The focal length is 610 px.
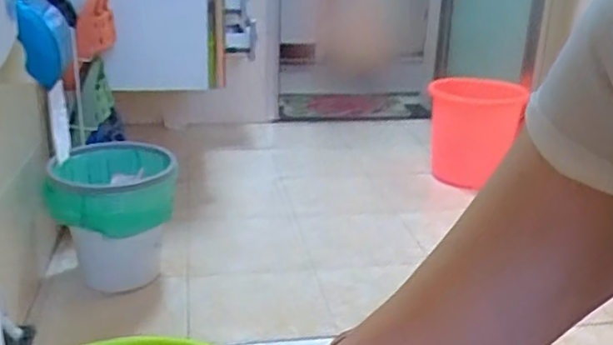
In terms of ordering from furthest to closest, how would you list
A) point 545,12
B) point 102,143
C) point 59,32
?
1. point 545,12
2. point 102,143
3. point 59,32

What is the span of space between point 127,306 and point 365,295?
0.519 meters

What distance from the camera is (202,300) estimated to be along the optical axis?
1.282 metres

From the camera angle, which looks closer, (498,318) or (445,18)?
(498,318)

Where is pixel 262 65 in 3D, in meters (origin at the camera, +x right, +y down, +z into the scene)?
(-0.169, -0.415, 2.382)

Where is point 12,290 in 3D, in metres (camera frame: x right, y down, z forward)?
(-0.618, 0.248, 1.294)

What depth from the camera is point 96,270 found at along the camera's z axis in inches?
51.16

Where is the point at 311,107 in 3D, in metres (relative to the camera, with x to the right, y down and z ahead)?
(0.020, -0.290, 2.723)

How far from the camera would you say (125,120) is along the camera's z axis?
1.955 m

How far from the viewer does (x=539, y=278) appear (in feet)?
0.928

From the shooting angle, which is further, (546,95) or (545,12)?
(545,12)

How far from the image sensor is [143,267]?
4.431 ft

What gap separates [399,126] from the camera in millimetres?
2479

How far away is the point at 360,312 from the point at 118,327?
0.510 meters

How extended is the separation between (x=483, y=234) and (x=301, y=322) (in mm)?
993

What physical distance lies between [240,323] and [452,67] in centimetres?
166.9

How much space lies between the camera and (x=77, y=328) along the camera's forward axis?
4.078 ft

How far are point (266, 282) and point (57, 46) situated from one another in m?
0.662

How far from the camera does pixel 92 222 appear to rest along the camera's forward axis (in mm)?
1211

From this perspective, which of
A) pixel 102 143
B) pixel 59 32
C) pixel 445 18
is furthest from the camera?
pixel 445 18

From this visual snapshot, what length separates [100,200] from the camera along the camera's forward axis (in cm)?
116.6

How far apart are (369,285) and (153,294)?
1.577ft
